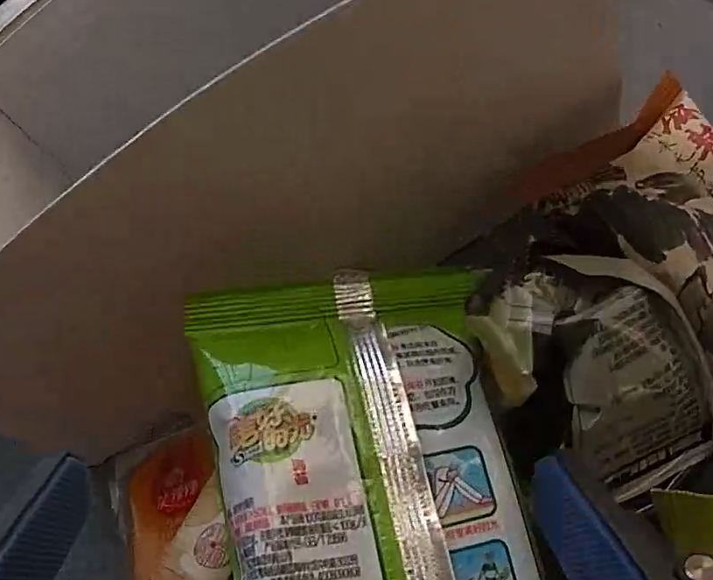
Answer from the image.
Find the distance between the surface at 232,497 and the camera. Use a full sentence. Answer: The range from the camera to the surface at 232,497 is 0.103 m.
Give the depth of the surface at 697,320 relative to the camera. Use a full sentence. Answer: The surface at 697,320 appears at a camera distance of 0.116 m.
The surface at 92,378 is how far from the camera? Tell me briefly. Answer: The surface at 92,378 sits 0.175 m from the camera.
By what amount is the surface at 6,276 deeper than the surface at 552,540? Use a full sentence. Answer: The surface at 6,276 is farther from the camera than the surface at 552,540 by 0.032 m.
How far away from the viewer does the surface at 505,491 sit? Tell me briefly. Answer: The scene depth at the surface at 505,491 is 0.105 m.
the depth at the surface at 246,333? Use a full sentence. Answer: From where the picture was taken, the surface at 246,333 is about 0.128 m away.
